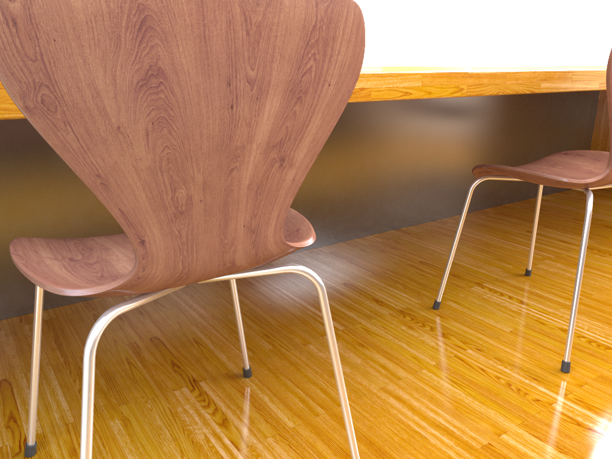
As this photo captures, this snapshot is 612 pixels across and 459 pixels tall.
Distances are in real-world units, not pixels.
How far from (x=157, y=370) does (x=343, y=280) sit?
65 centimetres

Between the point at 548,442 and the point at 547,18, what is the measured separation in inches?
155

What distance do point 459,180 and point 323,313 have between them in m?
1.64

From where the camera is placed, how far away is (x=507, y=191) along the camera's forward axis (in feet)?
7.93

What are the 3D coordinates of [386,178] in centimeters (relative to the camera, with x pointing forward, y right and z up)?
(197, 30, 19)

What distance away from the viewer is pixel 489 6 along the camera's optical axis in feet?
13.8

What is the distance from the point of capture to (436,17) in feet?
7.67

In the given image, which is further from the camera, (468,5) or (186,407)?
(468,5)

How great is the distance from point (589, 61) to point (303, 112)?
145 inches

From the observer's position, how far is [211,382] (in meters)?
1.08

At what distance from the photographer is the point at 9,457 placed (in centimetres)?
87

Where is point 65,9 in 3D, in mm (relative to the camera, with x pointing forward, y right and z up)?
(433, -196, 180)

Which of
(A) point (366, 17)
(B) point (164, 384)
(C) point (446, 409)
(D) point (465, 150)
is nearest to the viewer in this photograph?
(C) point (446, 409)

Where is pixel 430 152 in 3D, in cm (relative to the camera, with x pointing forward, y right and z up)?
(206, 48, 30)

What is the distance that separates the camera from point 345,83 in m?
0.63

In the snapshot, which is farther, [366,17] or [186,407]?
[366,17]

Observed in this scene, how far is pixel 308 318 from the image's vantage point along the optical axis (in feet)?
4.42

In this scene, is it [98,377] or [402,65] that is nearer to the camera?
[98,377]

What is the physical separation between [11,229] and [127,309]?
879 millimetres

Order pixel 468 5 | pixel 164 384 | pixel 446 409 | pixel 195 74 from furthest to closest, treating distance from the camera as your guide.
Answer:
pixel 468 5
pixel 164 384
pixel 446 409
pixel 195 74

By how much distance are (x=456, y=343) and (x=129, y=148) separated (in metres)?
0.95

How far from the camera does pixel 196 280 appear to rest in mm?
620

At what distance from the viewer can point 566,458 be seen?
0.87 m
